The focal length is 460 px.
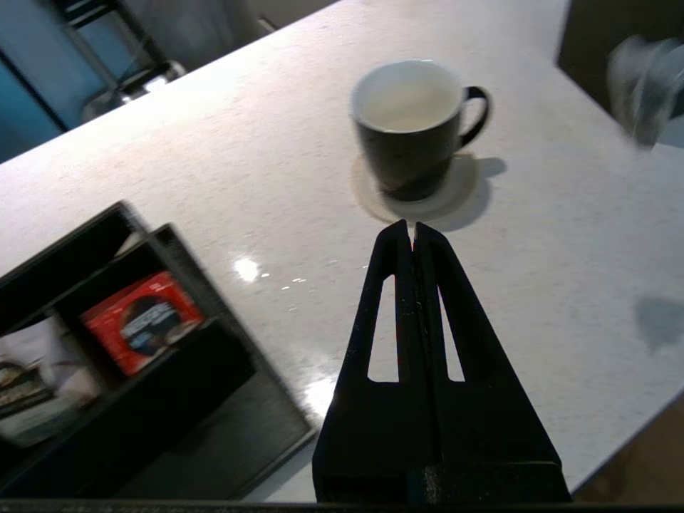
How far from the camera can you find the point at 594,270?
370mm

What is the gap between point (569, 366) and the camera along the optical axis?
0.33m

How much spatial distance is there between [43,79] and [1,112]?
0.509 feet

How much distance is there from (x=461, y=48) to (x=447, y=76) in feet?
0.68

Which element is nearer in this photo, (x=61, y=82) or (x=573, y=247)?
(x=573, y=247)

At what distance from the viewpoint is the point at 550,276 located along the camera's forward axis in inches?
14.74

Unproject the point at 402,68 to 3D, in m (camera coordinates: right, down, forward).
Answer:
(0.053, -0.161, 0.396)

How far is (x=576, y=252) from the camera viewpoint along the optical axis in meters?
0.38

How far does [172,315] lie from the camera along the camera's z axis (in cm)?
35.5

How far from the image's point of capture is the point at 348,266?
0.41 m

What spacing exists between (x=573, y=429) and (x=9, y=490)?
36.1cm

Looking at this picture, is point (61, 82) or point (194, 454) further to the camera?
point (61, 82)

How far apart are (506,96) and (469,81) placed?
47 mm

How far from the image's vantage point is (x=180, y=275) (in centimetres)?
34.4

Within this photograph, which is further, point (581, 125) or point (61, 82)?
point (61, 82)

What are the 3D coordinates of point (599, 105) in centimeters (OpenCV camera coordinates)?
(26.6, -15.7, 46.2)

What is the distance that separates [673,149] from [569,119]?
100mm

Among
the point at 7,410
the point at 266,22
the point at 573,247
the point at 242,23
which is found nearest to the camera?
the point at 7,410

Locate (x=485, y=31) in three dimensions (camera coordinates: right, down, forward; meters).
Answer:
(0.177, -0.276, 0.560)

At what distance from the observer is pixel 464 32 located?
56.5cm

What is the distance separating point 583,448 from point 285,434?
207mm

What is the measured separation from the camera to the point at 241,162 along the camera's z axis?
0.50 meters

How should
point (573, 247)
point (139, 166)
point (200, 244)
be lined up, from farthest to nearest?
1. point (139, 166)
2. point (200, 244)
3. point (573, 247)
